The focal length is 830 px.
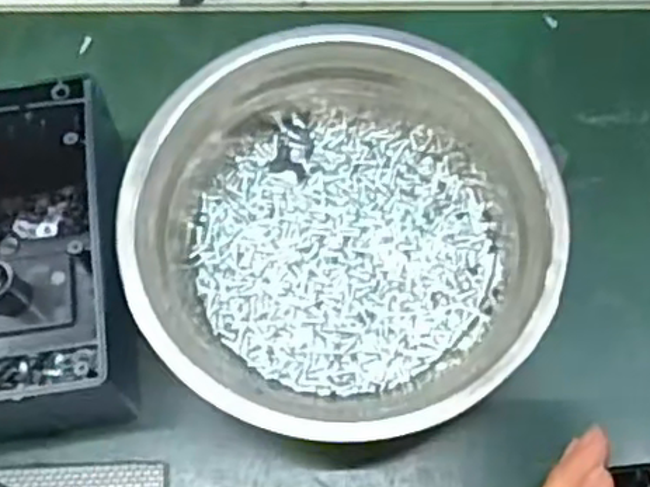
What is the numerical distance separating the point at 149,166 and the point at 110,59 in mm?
117

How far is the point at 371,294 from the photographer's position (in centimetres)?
35.7

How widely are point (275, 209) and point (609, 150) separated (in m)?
0.169

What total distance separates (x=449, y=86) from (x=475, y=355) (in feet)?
0.390

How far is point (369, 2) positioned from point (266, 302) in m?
0.180

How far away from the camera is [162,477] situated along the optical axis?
13.61 inches

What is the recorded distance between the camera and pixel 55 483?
0.343m

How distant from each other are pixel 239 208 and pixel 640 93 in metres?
0.209

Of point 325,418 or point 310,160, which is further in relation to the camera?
point 310,160

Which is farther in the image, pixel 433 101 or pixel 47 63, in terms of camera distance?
pixel 47 63

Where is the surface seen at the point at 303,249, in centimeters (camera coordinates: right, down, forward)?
(-0.9, 0.2, 36.3)

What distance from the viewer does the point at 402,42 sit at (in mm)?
352

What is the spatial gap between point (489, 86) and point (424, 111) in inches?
1.43

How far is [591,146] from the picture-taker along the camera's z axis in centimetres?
40.4

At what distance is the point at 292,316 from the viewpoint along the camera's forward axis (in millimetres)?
350

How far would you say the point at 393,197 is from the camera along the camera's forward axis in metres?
0.376

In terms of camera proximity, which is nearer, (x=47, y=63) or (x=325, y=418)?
(x=325, y=418)

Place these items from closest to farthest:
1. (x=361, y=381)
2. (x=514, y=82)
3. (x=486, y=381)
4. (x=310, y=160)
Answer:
1. (x=486, y=381)
2. (x=361, y=381)
3. (x=310, y=160)
4. (x=514, y=82)

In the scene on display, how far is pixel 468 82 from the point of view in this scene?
0.346 metres

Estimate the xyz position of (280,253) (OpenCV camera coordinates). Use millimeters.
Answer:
(-19, 4, 362)

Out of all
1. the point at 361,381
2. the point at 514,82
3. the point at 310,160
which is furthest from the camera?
the point at 514,82

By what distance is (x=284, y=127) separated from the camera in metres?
0.380

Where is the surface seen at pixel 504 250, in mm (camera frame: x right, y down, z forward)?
(78, 3, 360)
